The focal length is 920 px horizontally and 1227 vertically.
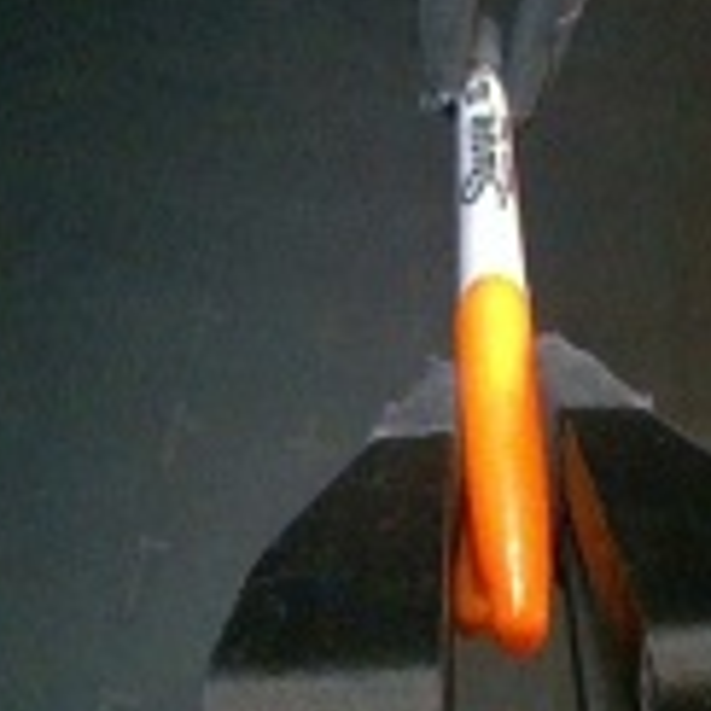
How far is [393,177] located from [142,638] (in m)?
0.183

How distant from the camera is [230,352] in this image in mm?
371

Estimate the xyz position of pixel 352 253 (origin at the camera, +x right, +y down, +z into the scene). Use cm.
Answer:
(0.0, -3.3, 39.4)

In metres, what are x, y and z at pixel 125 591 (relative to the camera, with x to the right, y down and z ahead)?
(-0.077, 0.060, 0.327)

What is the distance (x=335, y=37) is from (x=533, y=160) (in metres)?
0.114

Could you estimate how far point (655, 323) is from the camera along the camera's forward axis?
0.374 meters

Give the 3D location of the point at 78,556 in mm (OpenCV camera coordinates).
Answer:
(-95, 51, 334)

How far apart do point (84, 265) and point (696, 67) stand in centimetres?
30.3

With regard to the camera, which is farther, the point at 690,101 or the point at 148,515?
the point at 690,101

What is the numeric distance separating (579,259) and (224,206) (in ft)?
0.513

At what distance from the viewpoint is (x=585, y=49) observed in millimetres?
453

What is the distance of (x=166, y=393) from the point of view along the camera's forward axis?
0.363 metres

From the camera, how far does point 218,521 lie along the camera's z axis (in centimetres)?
33.8

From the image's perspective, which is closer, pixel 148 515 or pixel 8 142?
pixel 148 515

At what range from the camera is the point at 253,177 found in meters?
0.414

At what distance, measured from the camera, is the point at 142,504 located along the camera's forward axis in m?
0.342

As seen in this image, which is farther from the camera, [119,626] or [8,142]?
[8,142]

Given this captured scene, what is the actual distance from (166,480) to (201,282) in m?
0.071

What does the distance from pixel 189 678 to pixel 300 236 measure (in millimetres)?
149

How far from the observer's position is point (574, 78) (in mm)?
443

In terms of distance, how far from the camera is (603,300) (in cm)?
38.1
